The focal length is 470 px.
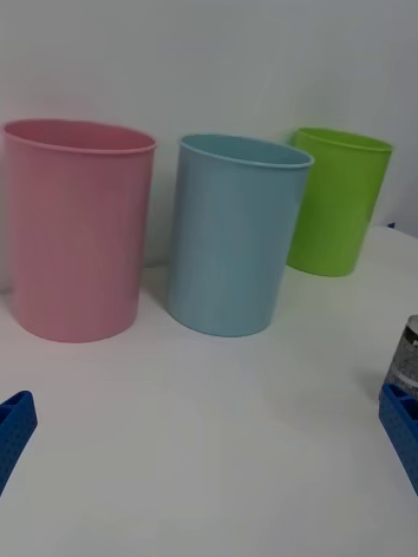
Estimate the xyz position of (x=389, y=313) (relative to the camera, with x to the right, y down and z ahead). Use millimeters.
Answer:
(259, 50, 664)

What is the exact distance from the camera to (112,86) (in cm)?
55.0

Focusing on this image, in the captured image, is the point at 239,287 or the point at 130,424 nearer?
the point at 130,424

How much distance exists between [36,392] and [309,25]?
2.041 ft

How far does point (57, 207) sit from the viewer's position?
1.428 feet

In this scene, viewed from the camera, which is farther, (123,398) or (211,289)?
(211,289)

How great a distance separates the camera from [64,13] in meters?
0.484

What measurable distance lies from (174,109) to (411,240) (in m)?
0.610

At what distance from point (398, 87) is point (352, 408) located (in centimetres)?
66.8

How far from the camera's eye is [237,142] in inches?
24.27

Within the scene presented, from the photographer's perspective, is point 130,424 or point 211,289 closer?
point 130,424

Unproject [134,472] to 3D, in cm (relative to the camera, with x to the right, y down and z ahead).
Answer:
(-6.0, 15.5, 37.2)

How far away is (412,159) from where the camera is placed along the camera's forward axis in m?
1.007

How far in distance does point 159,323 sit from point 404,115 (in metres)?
0.688

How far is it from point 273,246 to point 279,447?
0.701ft

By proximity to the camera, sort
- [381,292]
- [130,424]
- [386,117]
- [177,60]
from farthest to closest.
[386,117]
[381,292]
[177,60]
[130,424]

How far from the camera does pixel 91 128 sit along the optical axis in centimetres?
54.2

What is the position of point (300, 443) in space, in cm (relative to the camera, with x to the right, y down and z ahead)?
(8.3, 15.0, 42.3)

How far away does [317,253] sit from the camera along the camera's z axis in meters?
0.731

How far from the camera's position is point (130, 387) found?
1.505 ft

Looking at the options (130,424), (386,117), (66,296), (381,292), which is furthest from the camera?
(386,117)

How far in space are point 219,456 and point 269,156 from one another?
1.238ft

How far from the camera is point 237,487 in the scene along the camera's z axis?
37.1 centimetres
